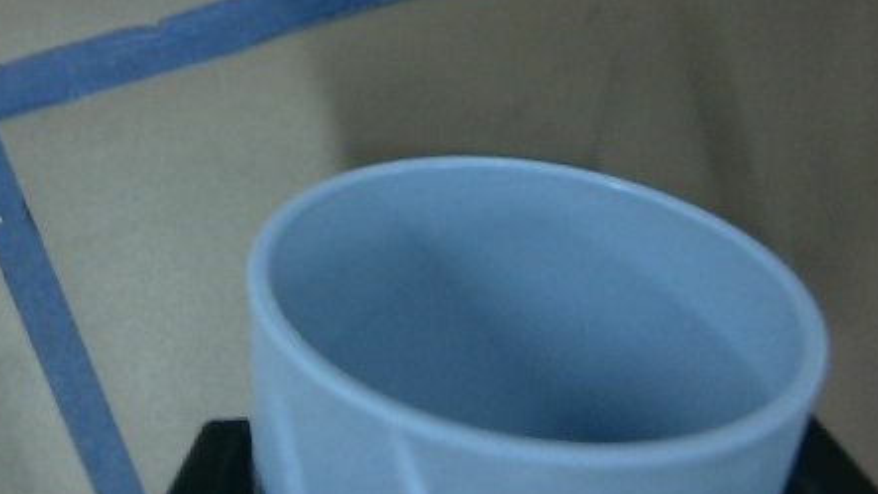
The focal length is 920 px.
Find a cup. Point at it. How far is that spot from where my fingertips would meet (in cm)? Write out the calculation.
Where the fingertips would meet: pixel (502, 443), depth ≈ 16.0 cm
Cup: pixel (538, 375), depth ≈ 16.8 cm
Forward = object depth − fingertip depth = 16.8 − 16.0 = 0.8 cm
Right of the fingertips ≈ 0.7 cm
Down from the fingertips ≈ -1.0 cm
Straight-line distance = √(forward² + right² + down²) = √(0.8² + 0.7² + (-1.0)²) = 1.5 cm
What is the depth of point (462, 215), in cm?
16.6
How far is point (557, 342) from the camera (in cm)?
16.7
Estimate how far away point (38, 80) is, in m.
0.17
